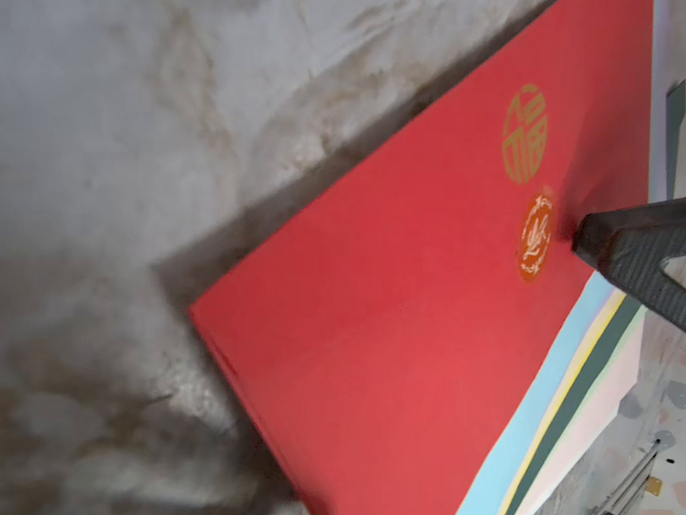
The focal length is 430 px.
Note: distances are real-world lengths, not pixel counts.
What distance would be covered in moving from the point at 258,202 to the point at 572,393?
0.219 meters

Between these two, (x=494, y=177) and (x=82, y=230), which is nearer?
(x=82, y=230)

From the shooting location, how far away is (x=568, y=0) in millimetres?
147

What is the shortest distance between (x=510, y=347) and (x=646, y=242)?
49 mm

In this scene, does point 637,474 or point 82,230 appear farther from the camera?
point 637,474

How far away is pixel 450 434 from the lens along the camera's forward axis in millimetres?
136

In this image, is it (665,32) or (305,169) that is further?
(665,32)

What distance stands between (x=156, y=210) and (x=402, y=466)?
9.2 centimetres

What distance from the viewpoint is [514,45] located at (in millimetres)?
127

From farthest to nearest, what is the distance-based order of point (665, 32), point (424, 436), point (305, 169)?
point (665, 32) > point (424, 436) > point (305, 169)

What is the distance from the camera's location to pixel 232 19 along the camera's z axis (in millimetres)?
70

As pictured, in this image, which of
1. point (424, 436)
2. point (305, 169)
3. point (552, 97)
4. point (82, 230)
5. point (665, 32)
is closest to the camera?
point (82, 230)

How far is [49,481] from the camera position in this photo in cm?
5.8

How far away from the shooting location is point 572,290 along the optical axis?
0.196 metres

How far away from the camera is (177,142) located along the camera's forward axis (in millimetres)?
66

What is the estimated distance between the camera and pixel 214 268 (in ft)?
0.242

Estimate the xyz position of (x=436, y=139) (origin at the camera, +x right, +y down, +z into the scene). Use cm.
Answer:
(2.1, -2.5, 10.8)

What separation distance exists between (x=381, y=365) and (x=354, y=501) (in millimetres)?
33

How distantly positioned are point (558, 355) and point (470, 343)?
3.57 inches

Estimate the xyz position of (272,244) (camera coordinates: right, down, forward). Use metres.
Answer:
(-0.013, -0.002, 0.079)

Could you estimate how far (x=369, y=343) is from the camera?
99 mm

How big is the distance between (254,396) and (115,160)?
4.5 centimetres

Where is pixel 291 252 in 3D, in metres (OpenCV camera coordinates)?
(-0.010, 0.000, 0.081)
